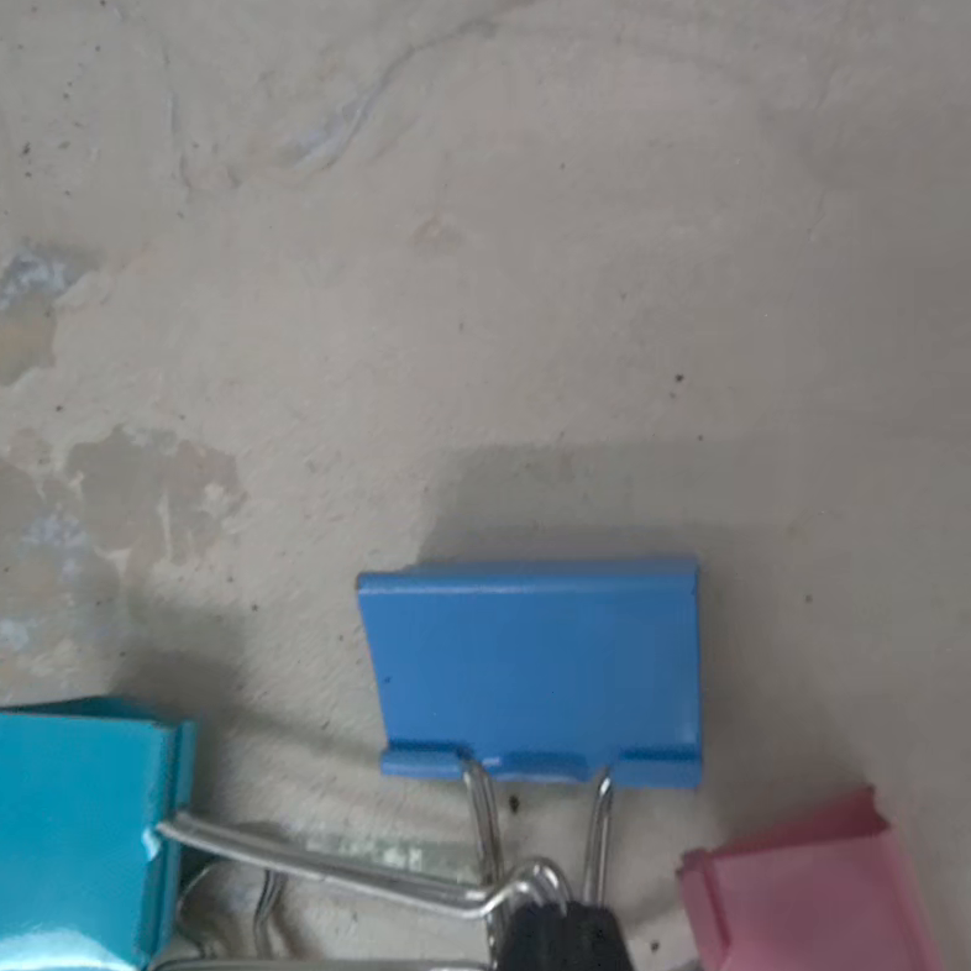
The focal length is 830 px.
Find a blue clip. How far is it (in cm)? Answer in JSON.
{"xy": [539, 662], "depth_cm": 12.6}
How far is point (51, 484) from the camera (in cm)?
16.6
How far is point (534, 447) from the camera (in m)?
0.149
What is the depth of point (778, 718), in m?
0.136
